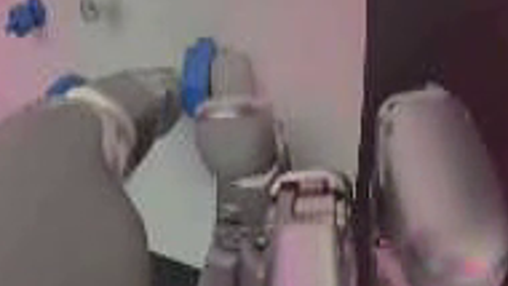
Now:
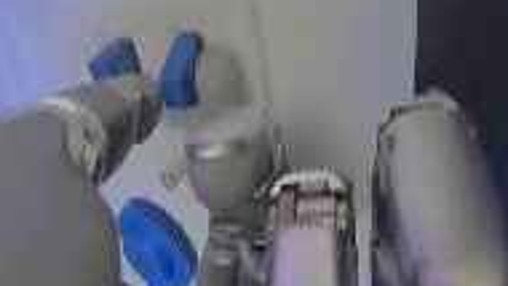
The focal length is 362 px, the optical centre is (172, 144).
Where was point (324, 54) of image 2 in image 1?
out of view
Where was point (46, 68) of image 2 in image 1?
out of view
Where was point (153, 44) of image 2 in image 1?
out of view
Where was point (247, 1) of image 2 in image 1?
out of view
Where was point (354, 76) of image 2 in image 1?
out of view
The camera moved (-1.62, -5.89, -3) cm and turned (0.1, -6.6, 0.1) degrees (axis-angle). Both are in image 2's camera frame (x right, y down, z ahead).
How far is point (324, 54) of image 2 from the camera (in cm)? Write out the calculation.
In image 1: out of view, so can't triangulate
Estimated depth ≈ 11.3 cm
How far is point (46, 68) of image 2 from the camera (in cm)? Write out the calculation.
In image 1: out of view, so can't triangulate
Estimated depth ≈ 21.5 cm
